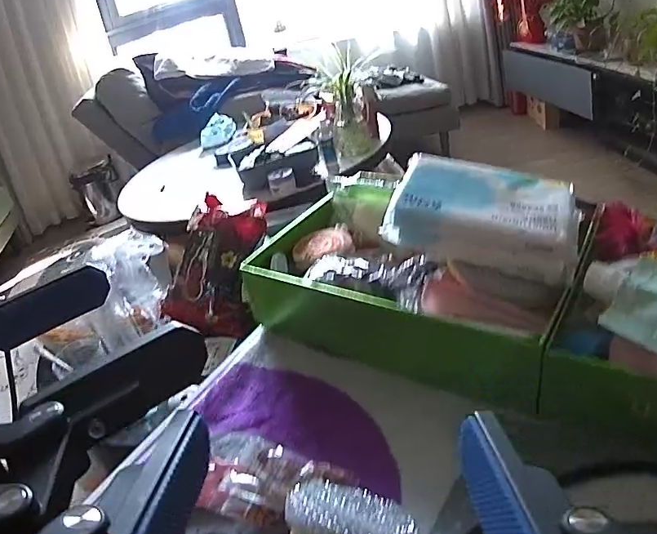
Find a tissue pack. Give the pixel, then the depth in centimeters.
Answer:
(486, 213), 34.4 centimeters

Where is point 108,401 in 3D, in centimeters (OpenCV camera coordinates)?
(-5.3, 3.1, 10.8)

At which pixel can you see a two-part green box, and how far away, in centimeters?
(401,335), 35.8 centimeters

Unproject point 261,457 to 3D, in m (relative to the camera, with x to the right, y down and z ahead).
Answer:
(-0.045, 0.126, 0.315)

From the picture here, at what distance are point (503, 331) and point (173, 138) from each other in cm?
156.6

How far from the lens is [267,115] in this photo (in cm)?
135.1

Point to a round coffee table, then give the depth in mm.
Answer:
[179, 187], 1239 mm

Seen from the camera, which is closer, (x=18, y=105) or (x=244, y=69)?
(x=244, y=69)

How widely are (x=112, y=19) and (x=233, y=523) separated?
2.56m

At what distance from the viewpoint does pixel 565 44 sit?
1.92m

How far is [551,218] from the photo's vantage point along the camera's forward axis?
1.082 ft

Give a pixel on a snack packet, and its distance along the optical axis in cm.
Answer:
[246, 482], 29.9 cm

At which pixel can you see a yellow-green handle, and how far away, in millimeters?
[347, 524], 221 millimeters

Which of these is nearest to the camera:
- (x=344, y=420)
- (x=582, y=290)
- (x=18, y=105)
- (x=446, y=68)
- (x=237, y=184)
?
(x=582, y=290)

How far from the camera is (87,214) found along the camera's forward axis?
2.38 m

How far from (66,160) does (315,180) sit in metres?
1.86

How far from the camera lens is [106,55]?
7.061 ft

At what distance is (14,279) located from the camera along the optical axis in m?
2.06

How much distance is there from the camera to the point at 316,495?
0.24m

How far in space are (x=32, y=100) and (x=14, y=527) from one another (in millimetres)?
2642

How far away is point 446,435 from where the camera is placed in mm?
325

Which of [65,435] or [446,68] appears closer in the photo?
[65,435]
